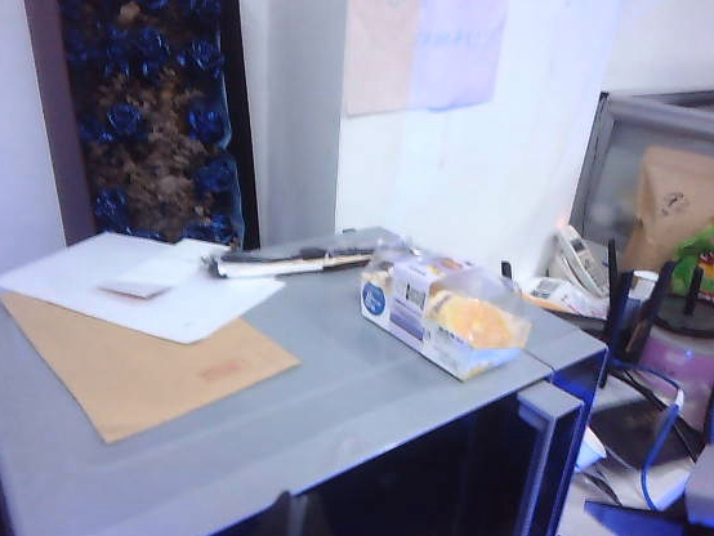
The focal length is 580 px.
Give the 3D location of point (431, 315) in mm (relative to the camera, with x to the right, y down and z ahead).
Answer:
(57, 36, 448)

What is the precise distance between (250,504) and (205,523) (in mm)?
26

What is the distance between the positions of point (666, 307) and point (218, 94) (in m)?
0.77

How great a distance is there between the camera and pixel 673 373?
0.89 meters

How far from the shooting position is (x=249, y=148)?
768mm

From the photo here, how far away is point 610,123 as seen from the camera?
4.152 ft

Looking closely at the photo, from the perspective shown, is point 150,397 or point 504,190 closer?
point 150,397

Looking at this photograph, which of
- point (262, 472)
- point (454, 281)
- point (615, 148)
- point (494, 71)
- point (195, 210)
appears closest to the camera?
point (262, 472)

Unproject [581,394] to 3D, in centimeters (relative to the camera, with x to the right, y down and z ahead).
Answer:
(19.3, 10.9, 50.6)

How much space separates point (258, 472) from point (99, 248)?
34.4cm

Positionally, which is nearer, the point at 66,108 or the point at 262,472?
the point at 262,472

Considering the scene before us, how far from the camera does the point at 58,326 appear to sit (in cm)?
45.5

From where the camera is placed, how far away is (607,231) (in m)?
1.32

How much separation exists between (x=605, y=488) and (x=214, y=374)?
52.8 centimetres

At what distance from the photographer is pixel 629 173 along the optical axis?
1.26m

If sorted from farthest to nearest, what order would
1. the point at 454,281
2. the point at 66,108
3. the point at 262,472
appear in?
1. the point at 66,108
2. the point at 454,281
3. the point at 262,472

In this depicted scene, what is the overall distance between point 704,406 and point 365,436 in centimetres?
65.0

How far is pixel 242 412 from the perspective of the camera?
15.11 inches

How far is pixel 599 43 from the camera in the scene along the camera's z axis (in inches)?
41.18

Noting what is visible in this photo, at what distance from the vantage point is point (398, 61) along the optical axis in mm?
782

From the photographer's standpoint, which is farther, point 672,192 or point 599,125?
point 599,125

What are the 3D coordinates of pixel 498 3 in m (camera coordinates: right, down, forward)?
(0.205, -0.384, 0.854)

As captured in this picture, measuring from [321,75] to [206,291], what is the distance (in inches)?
15.22
